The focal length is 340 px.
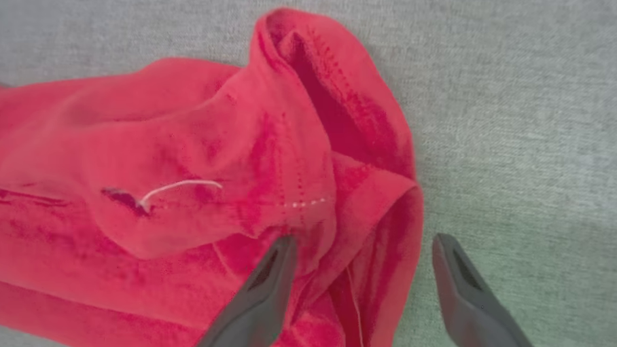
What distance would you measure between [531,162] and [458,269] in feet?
0.178

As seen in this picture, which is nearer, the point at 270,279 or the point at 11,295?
the point at 270,279

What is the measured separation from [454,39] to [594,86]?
0.051 metres

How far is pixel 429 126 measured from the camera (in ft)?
0.391

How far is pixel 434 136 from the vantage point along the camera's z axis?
0.118 m

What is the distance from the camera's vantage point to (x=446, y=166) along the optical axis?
11.6 centimetres

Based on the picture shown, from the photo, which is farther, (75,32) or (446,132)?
(75,32)

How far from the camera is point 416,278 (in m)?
0.118

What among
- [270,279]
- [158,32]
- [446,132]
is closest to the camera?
[270,279]

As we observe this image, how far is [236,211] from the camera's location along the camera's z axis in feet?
0.345

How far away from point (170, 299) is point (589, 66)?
0.585ft

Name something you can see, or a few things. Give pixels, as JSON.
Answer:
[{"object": "loose white thread", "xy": [179, 185]}]

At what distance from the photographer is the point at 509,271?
0.108 m

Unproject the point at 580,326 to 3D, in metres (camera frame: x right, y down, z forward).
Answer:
(0.092, 0.052, 0.100)

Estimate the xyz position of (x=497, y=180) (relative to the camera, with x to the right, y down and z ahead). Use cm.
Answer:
(6.6, 0.3, 11.1)

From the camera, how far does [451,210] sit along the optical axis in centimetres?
11.5

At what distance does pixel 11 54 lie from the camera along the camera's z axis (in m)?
0.187
